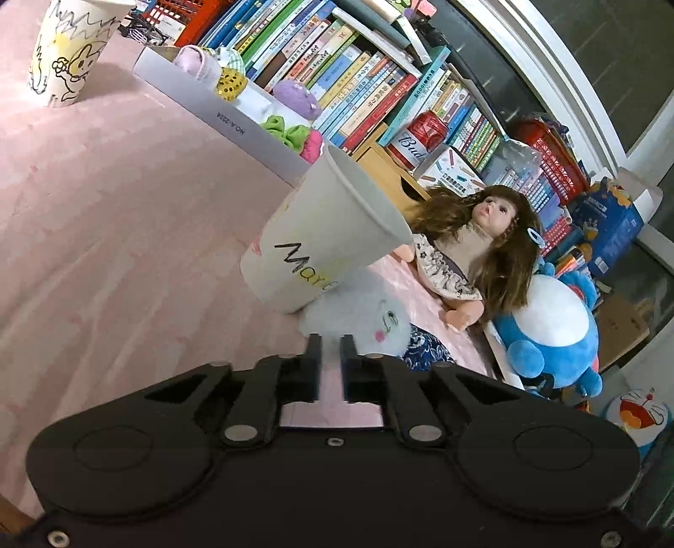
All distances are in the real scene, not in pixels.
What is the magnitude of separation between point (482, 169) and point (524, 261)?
28.3 centimetres

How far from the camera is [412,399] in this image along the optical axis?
74mm

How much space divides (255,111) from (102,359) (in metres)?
0.447

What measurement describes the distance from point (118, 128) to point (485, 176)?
2.090 feet

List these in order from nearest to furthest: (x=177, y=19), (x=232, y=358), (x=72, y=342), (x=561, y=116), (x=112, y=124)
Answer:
(x=72, y=342) → (x=232, y=358) → (x=112, y=124) → (x=177, y=19) → (x=561, y=116)

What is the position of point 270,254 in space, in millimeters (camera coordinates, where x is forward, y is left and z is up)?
(176, 37, 6)

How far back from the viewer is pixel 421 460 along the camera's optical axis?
0.051 metres

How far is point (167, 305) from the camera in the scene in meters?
0.136

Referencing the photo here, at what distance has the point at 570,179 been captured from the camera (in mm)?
563

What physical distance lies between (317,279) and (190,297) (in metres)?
0.070

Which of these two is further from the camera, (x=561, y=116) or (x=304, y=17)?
(x=561, y=116)

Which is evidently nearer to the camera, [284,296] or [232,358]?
[232,358]

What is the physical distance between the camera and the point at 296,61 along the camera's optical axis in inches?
19.14

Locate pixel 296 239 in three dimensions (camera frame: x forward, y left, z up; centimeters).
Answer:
(16.6, 2.0, 1.4)

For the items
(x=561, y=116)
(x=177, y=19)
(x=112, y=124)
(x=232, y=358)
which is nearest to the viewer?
(x=232, y=358)

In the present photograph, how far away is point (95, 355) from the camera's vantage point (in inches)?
3.67

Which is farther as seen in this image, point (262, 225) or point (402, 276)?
point (402, 276)

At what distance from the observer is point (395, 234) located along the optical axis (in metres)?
0.157

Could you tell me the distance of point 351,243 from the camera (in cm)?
15.9

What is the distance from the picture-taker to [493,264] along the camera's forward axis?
16.66 inches

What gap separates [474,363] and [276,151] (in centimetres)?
36.9

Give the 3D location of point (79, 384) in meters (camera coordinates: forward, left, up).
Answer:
(0.081, 0.094, -0.044)

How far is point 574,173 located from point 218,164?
0.737 m
